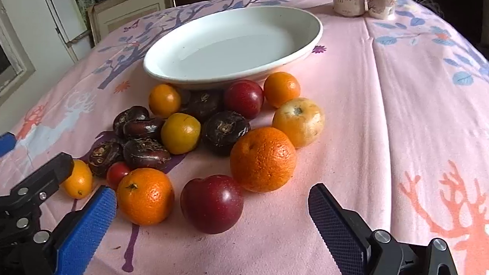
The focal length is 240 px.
(1) Would you say the dark red apple near (212, 202) is wider than 26 mm? Answer in JSON.
Solution: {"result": true}
(2) Estimate how far from the lens the white plate is. (Unit: mm) Answer in JSON.
Solution: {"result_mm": 357}
(3) Which is at less depth: the dark red apple near (212, 202) or the small red fruit near (117, 171)? Answer in JSON.
Solution: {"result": "dark red apple"}
